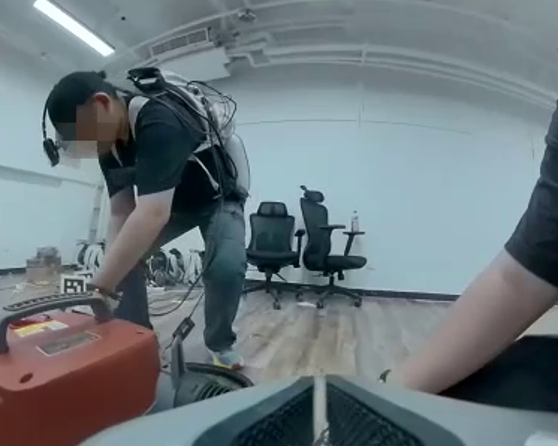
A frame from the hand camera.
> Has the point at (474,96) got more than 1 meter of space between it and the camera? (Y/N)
Y
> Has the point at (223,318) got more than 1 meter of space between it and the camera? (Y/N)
N
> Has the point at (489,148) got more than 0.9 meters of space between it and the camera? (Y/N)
Y
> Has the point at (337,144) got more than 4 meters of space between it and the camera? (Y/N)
N
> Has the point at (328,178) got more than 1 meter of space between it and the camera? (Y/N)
Y
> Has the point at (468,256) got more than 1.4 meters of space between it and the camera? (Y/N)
Y
